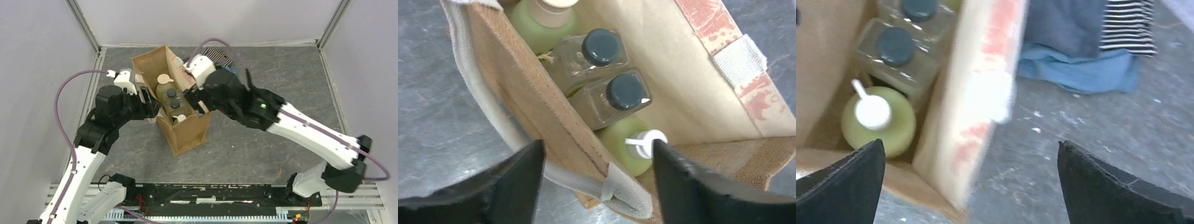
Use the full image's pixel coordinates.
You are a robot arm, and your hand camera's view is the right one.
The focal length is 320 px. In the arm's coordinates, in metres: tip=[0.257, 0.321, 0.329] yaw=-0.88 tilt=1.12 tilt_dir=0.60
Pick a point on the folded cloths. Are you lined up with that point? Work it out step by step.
Folded cloths: at (1081, 24)
Where the gripper would land, going straight down: (948, 164)
Gap right in the picture ≈ 0.217 m
Gap up in the picture ≈ 0.224 m
Picture right, in the arm's axes = (cos(yaw), sin(yaw)) = (cos(-0.88), sin(-0.88)) = (0.637, -0.771)
Picture up, in the arm's axes = (-sin(yaw), cos(yaw)) = (0.771, 0.637)
Move = gap right × picture right + gap up × picture up = 0.217 × (0.637, -0.771) + 0.224 × (0.771, 0.637) = (0.311, -0.025) m
Goal = tip + move = (0.257, 0.321) + (0.311, -0.025) = (0.568, 0.296) m
Length of the move = √(0.311² + (-0.025)²) = 0.312 m
Lined up (within 0.02 m)? 0.312 ≥ 0.02, so no
